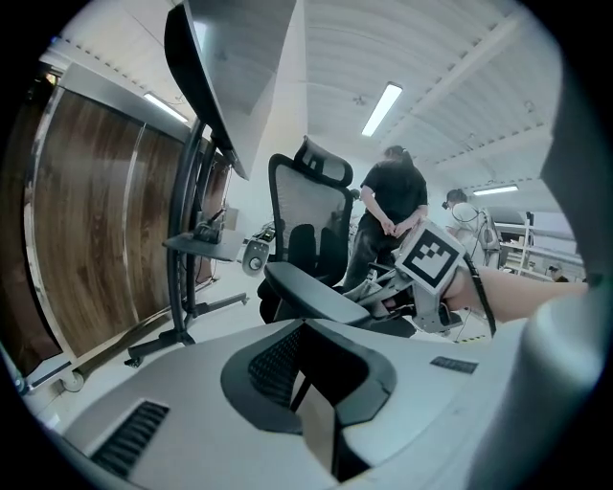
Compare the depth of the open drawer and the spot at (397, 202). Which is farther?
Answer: no open drawer in this image
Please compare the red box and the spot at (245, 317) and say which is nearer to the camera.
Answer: red box not found
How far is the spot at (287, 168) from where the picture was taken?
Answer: 0.571 metres
